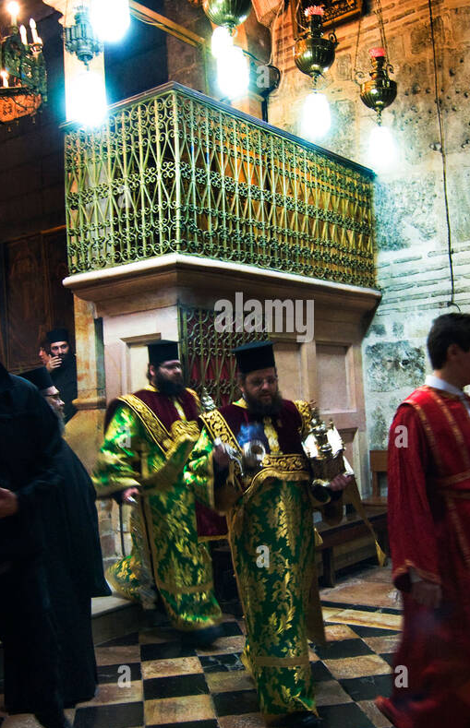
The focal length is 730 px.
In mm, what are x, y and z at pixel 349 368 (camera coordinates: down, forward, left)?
(54, 8739, -1390)

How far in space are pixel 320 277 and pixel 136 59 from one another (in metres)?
5.32

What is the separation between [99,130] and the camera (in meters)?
6.99

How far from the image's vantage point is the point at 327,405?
8.32m

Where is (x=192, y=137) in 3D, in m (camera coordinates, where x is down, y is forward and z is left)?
(-2.07, 6.63, 0.38)

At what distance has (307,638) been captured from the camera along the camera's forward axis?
3696 millimetres

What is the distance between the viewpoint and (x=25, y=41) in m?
8.85

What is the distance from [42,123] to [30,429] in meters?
9.41

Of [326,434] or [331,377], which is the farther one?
[331,377]

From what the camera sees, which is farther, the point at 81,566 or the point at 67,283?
the point at 67,283

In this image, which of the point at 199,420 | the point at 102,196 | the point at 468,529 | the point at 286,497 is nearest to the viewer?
the point at 468,529

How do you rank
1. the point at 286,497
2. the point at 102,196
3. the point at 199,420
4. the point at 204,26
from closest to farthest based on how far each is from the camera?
the point at 286,497 → the point at 199,420 → the point at 102,196 → the point at 204,26

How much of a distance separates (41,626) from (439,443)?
179 centimetres

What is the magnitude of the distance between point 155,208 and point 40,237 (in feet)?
16.4

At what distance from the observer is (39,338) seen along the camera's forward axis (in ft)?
35.5

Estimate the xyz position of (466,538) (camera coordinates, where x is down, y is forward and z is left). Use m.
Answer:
(0.67, 2.78, -0.90)

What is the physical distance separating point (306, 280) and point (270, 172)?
4.06 feet

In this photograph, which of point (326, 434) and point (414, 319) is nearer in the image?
point (326, 434)

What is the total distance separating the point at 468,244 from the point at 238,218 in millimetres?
2814

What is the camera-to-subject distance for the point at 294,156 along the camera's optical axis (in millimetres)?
7926

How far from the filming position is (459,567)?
276 centimetres

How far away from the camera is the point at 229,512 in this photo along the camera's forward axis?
3742 mm

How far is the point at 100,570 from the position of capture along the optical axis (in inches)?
167
